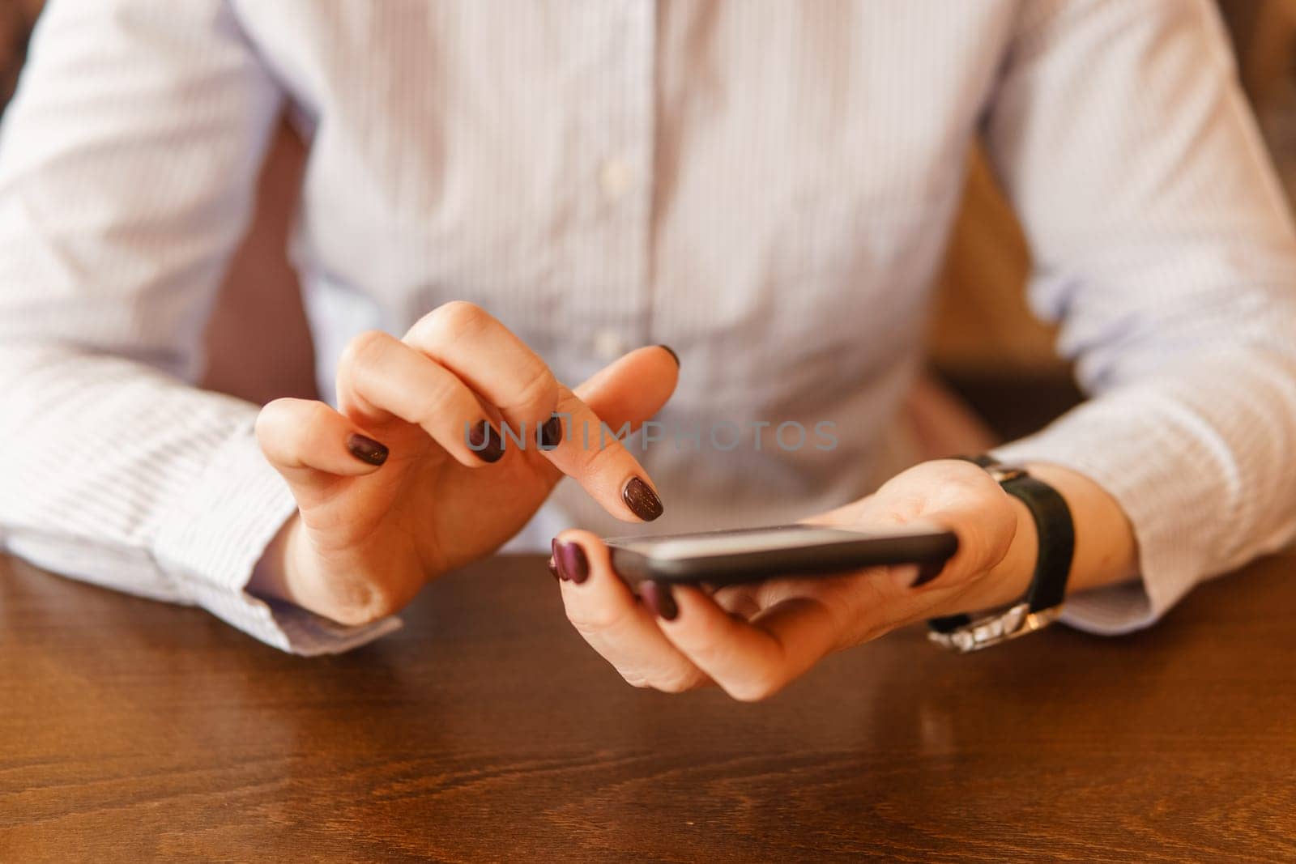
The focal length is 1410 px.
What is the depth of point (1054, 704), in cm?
58.0
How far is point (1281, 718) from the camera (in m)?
0.57
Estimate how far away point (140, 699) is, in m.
0.56
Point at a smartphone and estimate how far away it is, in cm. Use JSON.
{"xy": [775, 553], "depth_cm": 43.6}
